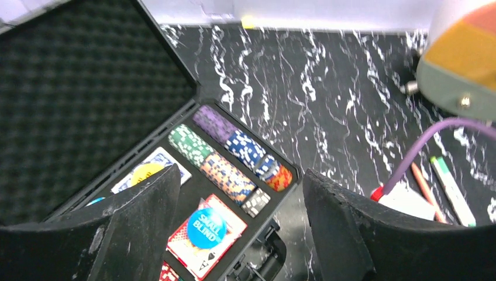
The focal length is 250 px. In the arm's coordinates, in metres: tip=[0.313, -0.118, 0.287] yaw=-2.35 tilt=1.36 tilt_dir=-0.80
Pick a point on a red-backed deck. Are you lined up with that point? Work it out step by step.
Red-backed deck: pixel (230, 218)
Going straight down, the gripper lands at: (225, 227)
Error right in the picture ≈ 0.006 m
Error up in the picture ≈ 0.013 m
Picture right, in the arm's axes = (cos(yaw), sin(yaw)) = (cos(-2.35), sin(-2.35)) = (-0.703, -0.711)
Picture up, in the arm's axes = (-sin(yaw), cos(yaw)) = (0.711, -0.703)
Move = error right * picture right + error up * picture up = 0.006 * (-0.703, -0.711) + 0.013 * (0.711, -0.703) = (0.005, -0.013) m
New position = tip + move = (0.313, -0.118) + (0.005, -0.013) = (0.318, -0.131) m
Length of the move = sqrt(0.005^2 + (-0.013)^2) = 0.014 m
Lined up (within 0.02 m)? 0.014 < 0.02, so yes
